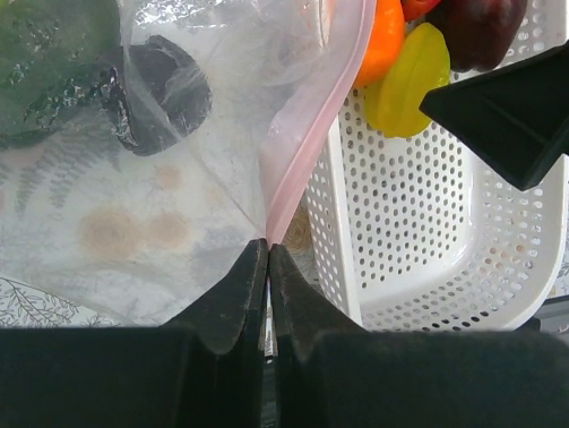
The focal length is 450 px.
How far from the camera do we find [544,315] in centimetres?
57.3

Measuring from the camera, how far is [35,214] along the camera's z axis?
0.280 meters

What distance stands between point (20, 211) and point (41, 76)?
0.298ft

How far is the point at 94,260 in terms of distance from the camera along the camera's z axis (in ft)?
0.995

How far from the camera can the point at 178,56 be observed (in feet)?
0.968

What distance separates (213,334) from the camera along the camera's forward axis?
0.246 ft

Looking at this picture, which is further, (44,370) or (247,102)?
(247,102)

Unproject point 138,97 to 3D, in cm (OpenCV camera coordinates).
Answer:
(-9.5, -7.5, 28.2)

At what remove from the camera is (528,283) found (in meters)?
0.416

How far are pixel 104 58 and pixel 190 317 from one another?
0.736 feet

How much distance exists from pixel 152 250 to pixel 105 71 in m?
0.127

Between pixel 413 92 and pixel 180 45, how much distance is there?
0.582ft

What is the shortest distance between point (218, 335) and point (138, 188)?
25.3 centimetres

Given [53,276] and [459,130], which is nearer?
[459,130]

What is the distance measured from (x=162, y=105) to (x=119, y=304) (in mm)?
144

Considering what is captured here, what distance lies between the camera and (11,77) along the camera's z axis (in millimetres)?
228

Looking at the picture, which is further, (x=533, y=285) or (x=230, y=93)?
(x=533, y=285)

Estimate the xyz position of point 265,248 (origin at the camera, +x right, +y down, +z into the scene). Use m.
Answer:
(-0.006, 0.011, 0.137)

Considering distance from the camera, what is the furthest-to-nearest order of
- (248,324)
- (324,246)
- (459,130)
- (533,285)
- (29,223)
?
(533,285), (324,246), (29,223), (459,130), (248,324)

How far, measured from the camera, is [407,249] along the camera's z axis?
0.431 m

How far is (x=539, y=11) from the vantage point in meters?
0.364

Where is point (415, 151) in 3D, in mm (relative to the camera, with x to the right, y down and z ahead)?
(121, -58, 412)

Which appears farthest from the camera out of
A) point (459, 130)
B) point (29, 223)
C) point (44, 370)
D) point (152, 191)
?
point (152, 191)
